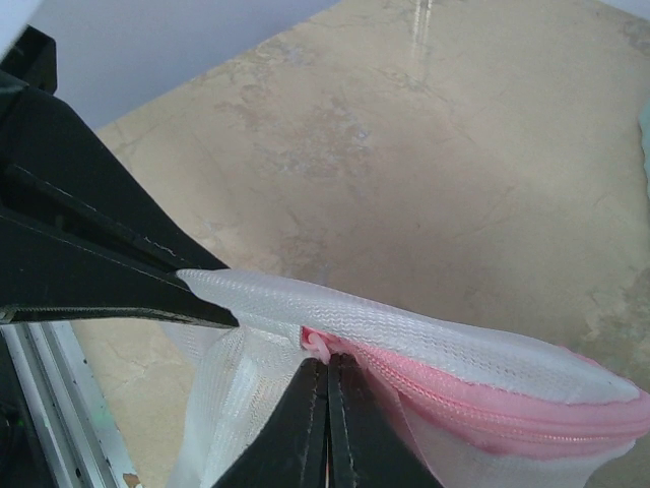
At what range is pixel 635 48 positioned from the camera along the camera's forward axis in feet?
1.48

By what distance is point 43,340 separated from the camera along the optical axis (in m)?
0.34

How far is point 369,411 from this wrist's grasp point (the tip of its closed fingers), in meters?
0.03

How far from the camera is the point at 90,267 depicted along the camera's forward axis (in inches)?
3.63

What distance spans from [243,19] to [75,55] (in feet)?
0.68

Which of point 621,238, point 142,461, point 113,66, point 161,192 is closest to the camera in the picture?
point 142,461

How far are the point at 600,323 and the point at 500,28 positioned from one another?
0.38 meters

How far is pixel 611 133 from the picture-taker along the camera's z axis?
39.2 centimetres

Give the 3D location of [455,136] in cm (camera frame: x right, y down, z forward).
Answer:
(13.3, -10.8, 40.6)

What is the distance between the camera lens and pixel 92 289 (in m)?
0.09

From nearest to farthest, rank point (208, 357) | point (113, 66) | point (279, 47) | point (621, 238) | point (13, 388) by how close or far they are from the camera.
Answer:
point (208, 357), point (13, 388), point (621, 238), point (113, 66), point (279, 47)

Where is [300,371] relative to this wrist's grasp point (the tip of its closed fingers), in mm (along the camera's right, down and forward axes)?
(-6, -6, -12)

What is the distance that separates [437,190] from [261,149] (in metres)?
0.18

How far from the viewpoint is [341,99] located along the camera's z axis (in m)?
0.45

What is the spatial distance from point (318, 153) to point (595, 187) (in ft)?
0.86

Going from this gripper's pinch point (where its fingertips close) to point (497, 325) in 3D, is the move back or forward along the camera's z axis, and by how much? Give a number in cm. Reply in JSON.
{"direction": "forward", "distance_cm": 21.0}

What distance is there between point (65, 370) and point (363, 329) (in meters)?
0.33

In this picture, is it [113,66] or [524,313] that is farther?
[113,66]

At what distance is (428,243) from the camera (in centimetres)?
34.6

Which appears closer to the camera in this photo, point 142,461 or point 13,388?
point 142,461

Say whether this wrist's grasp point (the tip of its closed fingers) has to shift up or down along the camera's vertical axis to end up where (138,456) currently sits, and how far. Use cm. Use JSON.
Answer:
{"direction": "down", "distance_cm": 11.9}

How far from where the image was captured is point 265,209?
379 millimetres

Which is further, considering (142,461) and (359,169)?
(359,169)

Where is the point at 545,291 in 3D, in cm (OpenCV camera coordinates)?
(17.6, 3.9, 31.6)

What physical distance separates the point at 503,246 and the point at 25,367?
40.6 cm

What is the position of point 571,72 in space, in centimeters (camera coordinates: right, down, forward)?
(27.6, -18.9, 44.1)

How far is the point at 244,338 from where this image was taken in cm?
12.6
